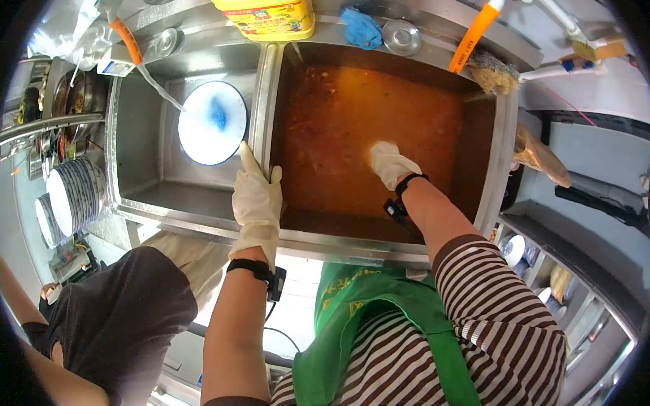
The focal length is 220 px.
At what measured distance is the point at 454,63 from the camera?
0.221 meters

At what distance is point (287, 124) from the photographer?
0.563 m

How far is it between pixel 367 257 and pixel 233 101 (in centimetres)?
54.7

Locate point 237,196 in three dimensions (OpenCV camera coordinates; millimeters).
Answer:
(-183, -14, 442)

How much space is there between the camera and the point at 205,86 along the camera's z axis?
0.527m

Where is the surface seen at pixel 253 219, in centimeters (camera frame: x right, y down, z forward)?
(-14.1, 3.2, 42.3)

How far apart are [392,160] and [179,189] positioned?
73.6 centimetres

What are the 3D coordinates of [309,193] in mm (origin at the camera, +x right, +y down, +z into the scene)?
(-40, -25, 584)

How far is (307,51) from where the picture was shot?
1.646ft

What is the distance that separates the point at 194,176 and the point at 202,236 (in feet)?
1.018

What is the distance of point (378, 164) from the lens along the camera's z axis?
57.3 cm

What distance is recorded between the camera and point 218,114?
0.554m

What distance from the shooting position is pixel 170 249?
456 millimetres

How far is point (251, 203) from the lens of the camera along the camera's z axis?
43.1cm

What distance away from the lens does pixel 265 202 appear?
0.423 m
